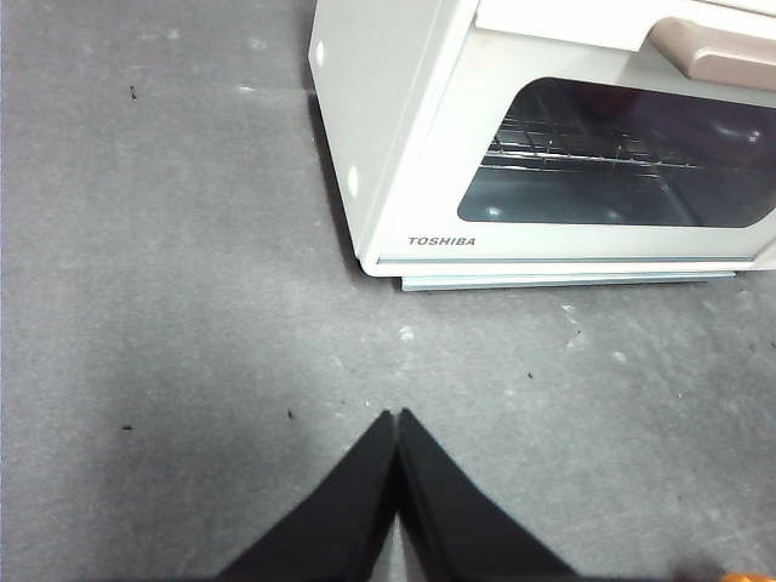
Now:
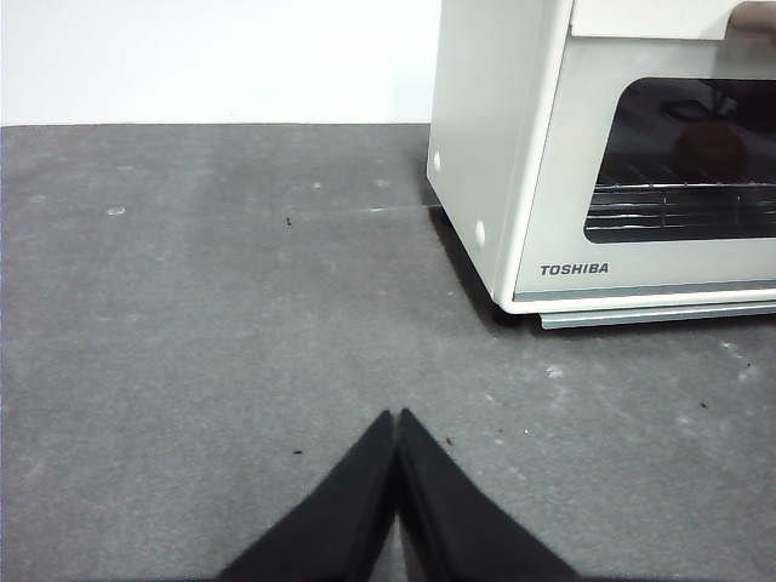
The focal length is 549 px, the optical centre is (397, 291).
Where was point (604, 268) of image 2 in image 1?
[471, 242]
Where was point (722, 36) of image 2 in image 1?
[636, 48]
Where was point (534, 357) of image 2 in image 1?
[390, 314]
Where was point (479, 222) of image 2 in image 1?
[354, 169]
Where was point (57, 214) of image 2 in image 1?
out of view
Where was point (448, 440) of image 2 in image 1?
[289, 413]
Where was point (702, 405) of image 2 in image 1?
[529, 376]
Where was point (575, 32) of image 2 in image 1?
[479, 23]
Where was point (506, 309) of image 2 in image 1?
[368, 272]
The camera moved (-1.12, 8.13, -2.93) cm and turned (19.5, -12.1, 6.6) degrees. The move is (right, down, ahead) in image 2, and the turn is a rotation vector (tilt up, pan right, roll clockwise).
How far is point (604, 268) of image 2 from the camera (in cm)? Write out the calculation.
In image 1: (471, 242)
Lens distortion: small
With the camera's turn undone = (471, 242) rotated by (-19.5, 12.1, -6.6) degrees = (604, 418)
Disparity in y = 418 - 268 = 150 px
Pixels from centre = 418 - 291 = 127 px
Depth = (focal length · move down - pixels from centre · move ahead) / disparity = (549 · 8.13 - 127 · (-2.93)) / 150 = (4463.37 - (-372.11)) / 150 = 4835.48 / 150 = 32.2 cm
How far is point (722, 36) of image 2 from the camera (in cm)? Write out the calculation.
In image 1: (636, 48)
Lens distortion: small
With the camera's turn undone = (636, 48) rotated by (-19.5, 12.1, -6.6) degrees = (737, 202)
Disparity in y = 202 - 36 = 166 px
Pixels from centre = 202 - 291 = -89 px
Depth = (focal length · move down - pixels from centre · move ahead) / disparity = (549 · 8.13 - (-89) · (-2.93)) / 166 = (4463.37 - 260.77) / 166 = 4202.6 / 166 = 25.3 cm
